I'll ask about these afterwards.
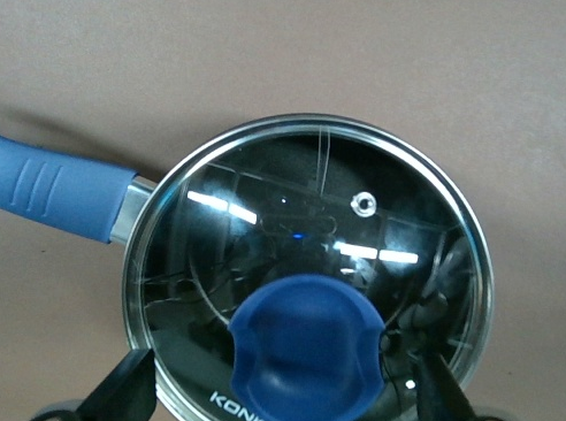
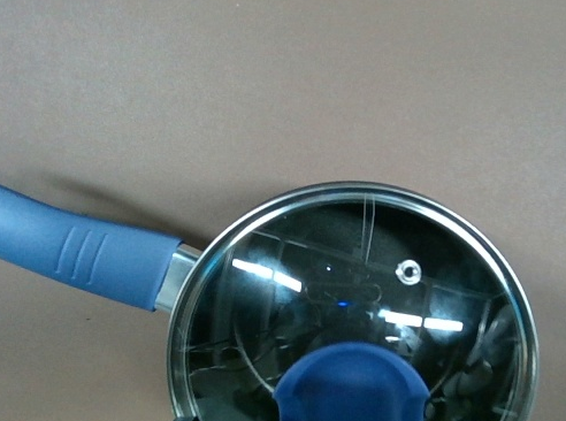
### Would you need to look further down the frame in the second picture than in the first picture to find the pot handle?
yes

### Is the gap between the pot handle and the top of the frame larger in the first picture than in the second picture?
no

